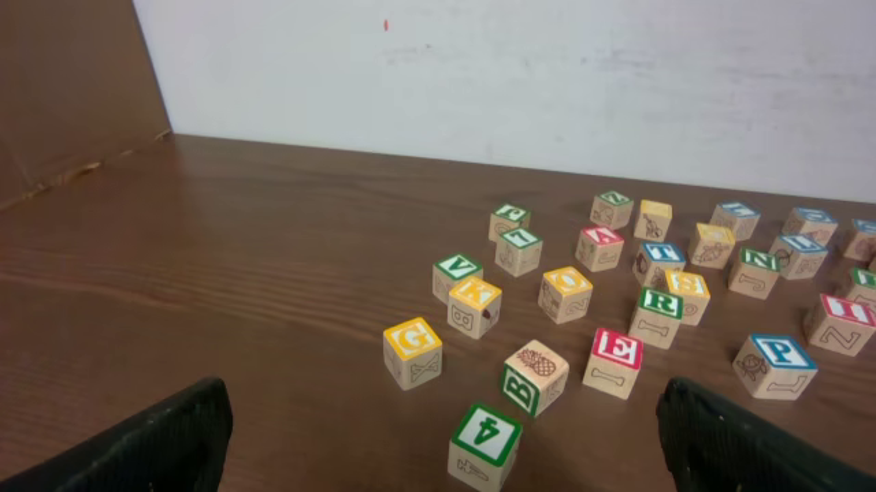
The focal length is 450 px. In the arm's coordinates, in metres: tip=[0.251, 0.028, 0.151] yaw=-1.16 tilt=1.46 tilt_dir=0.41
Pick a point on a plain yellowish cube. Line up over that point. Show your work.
Plain yellowish cube: at (567, 287)
Where the gripper would land: below the image
Error right in the image ≈ 0.103 m
Error up in the image ≈ 0.208 m
Image right, in the arm's axes = (cos(yaw), sin(yaw)) = (cos(-1.16), sin(-1.16)) = (0.399, -0.917)
Image up, in the arm's axes = (-sin(yaw), cos(yaw)) = (0.917, 0.399)
Move = error right × image right + error up × image up = 0.103 × (0.399, -0.917) + 0.208 × (0.917, 0.399) = (0.232, -0.011) m
New position = tip + move = (0.251, 0.028) + (0.232, -0.011) = (0.483, 0.017) m
Distance to move = √(0.232² + (-0.011)²) = 0.232 m
Lined up to begin with (within 0.02 m)? 0.232 ≥ 0.02, so no
